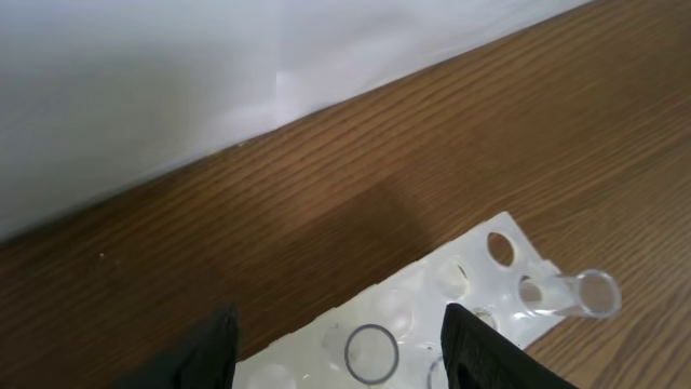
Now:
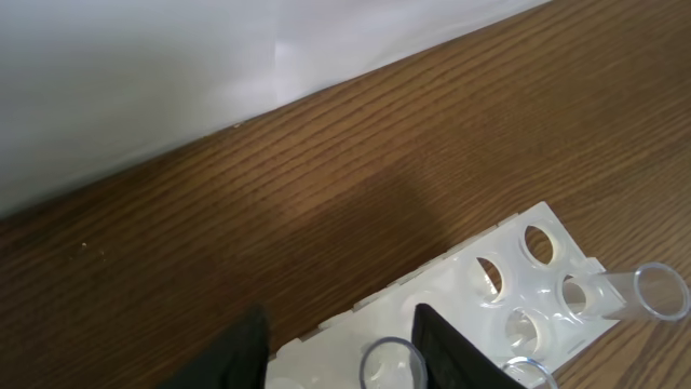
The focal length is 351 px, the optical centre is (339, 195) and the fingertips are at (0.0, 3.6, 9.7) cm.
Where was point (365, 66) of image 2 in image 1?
[358, 88]
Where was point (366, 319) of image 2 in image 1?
[346, 314]
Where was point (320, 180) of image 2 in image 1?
[317, 195]
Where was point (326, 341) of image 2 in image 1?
[313, 333]
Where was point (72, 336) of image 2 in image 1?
[92, 338]
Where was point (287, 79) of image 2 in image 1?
[287, 103]
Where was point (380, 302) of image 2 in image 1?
[357, 299]
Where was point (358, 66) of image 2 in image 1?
[352, 89]
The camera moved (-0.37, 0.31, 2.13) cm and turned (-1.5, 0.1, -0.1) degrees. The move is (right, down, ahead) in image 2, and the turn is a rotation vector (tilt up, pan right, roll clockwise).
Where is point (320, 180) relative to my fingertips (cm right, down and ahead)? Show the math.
In image 1: (317, 195)
Lens distortion: small
Without the rotation = (317, 195) rotated by (1.5, -0.1, 0.1) degrees = (316, 186)
Shift in y = 186 − 180 = 6 px, too small to triangulate
Estimated depth ≈ 24.2 cm
Right of the camera = (x − centre x) × depth ÷ focal length = (320 − 339) × 24.2 ÷ 351 = -1.3 cm
Down from the camera = (y − centre y) × depth ÷ focal length = (180 − 195) × 24.2 ÷ 351 = -1.0 cm
Offset = (right, down, depth) − fingertips = (-1.3, -1.0, 24.2) − (0.0, 3.6, 9.7) = (-1.3, -4.6, 14.5) cm
Would the fingertips close on that exact spot? no
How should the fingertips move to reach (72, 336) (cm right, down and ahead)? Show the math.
In image 1: (92, 338)
Lens distortion: small
Without the rotation = (92, 338) rotated by (1.5, -0.1, 0.1) degrees = (93, 327)
Shift in x = 93 − 72 = 21 px
Pixels from centre = 93 − 339 = -246 px
Depth = (focal length × move right − pixels from centre × move ahead) ÷ shift = (351 × (-0.37) − (-246) × 2.13) ÷ 21 = (-129.87 − (-523.98)) ÷ 21 = 394.11 ÷ 21 = 18.8 cm
Right of the camera ≈ -14.5 cm
Down from the camera ≈ 7.7 cm
Offset = (right, down, depth) − fingertips = (-14.5, 7.7, 18.8) − (0.0, 3.6, 9.7) = (-14.5, 4.1, 9.1) cm
Would the fingertips close on that exact spot? no
